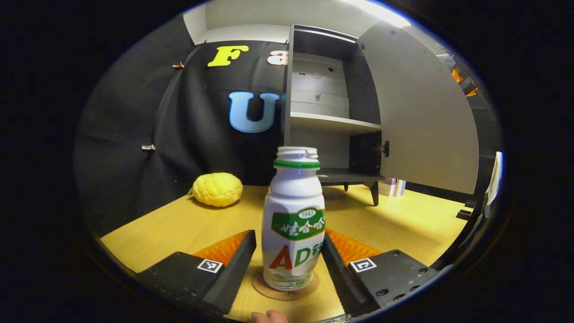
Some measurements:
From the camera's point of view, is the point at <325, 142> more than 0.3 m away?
yes
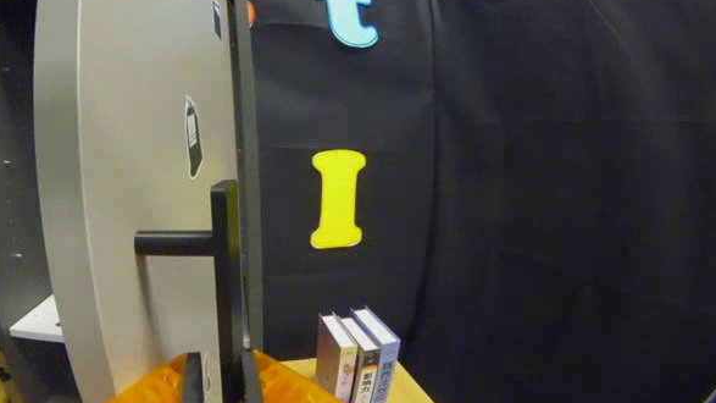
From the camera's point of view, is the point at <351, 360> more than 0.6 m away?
no
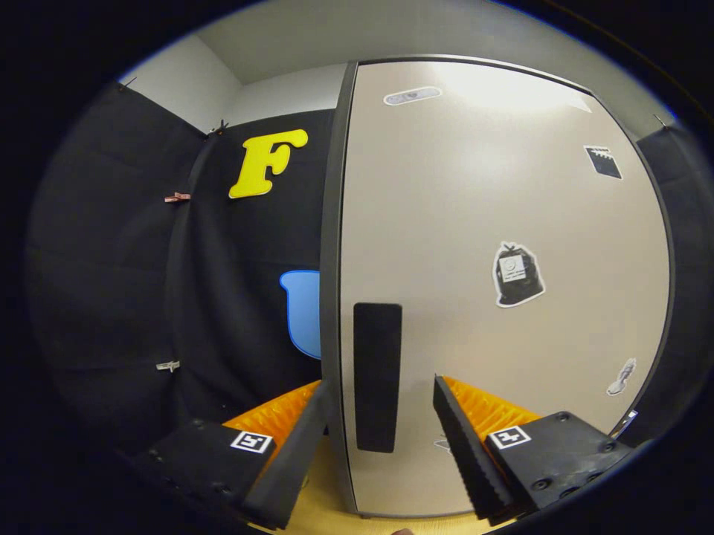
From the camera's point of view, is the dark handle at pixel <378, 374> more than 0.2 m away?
no
